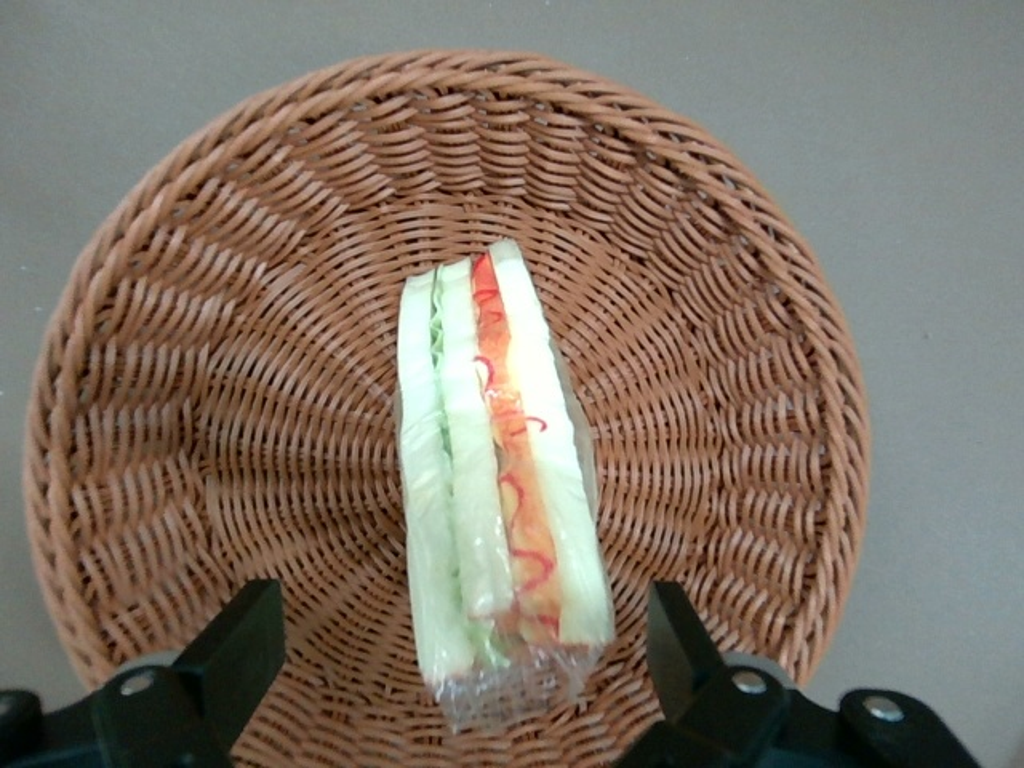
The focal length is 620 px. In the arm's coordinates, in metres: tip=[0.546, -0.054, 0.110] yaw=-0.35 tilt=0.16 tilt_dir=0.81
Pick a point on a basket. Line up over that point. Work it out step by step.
Basket: pixel (212, 448)
Going straight down, the gripper lands at: (470, 590)
Error right in the picture ~ -0.105 m
Error up in the picture ~ 0.029 m
Picture right, in the arm's axes = (cos(yaw), sin(yaw)) = (cos(-0.35), sin(-0.35)) = (0.939, -0.343)
Picture up, in the arm's axes = (-sin(yaw), cos(yaw)) = (0.343, 0.939)
Move = error right * picture right + error up * picture up = -0.105 * (0.939, -0.343) + 0.029 * (0.343, 0.939) = (-0.089, 0.063) m
Goal = tip + move = (0.546, -0.054) + (-0.089, 0.063) = (0.457, 0.009) m
Distance to move = sqrt((-0.089)**2 + 0.063**2) = 0.109 m
Lined up before moving (within 0.02 m)? 0.109 >= 0.02, so no
